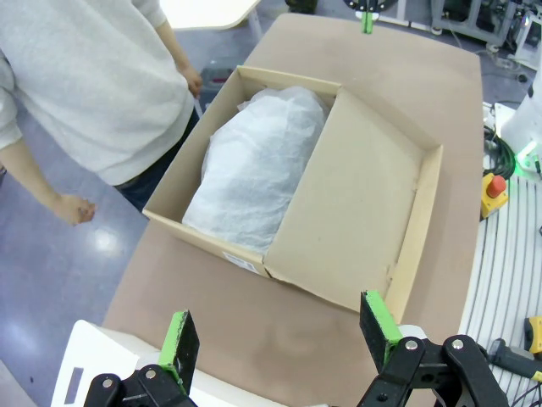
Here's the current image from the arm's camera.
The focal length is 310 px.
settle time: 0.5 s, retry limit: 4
<question>Work out which of the spot at (486, 67) and the spot at (347, 147) is closer to the camera.</question>
<answer>The spot at (347, 147).</answer>
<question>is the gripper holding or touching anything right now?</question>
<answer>No, nothing held</answer>
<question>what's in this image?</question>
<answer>An open cardboard box with something wrapped in white material sits on a brown tabletop, with a person standing beside it and black and green gripper parts at the edge of the view.</answer>
<question>Of the spot at (118, 220) and the spot at (243, 356), which sits deeper in the scene?</question>
<answer>The spot at (118, 220).</answer>
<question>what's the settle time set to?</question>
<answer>The settle time is 0.5 s.</answer>
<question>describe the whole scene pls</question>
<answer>A brown table holds an open cardboard box with a white-wrapped item inside and its lid folded out to the right. Someone in a light grey top stands on the left, and black gripper fingers with green pads come in from the bottom. On the right there's a ridged metal surface with a yellow and red button box and some cables.</answer>
<question>What distance separates the cardboard box located at (385, 247) from the camera?</question>
<answer>47.1 centimeters.</answer>
